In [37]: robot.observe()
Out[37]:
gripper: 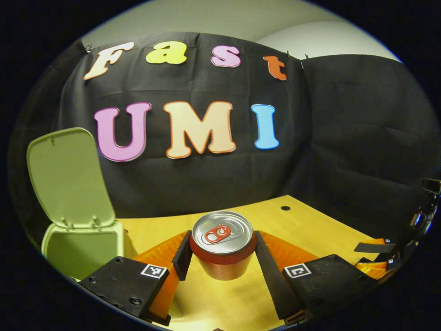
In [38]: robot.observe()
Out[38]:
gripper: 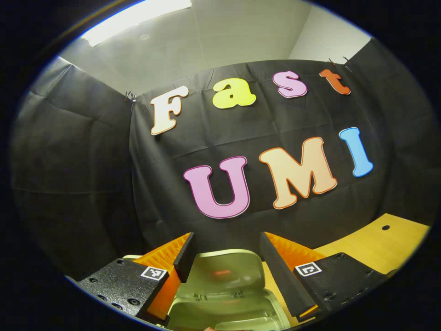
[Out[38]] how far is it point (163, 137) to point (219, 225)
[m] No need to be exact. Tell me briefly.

It's about 0.56 m.

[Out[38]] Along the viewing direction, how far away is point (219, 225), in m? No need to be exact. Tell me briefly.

The depth is 0.59 m.

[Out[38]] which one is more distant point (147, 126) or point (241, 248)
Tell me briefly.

Point (147, 126), by depth.

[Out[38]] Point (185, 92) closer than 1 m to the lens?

Yep

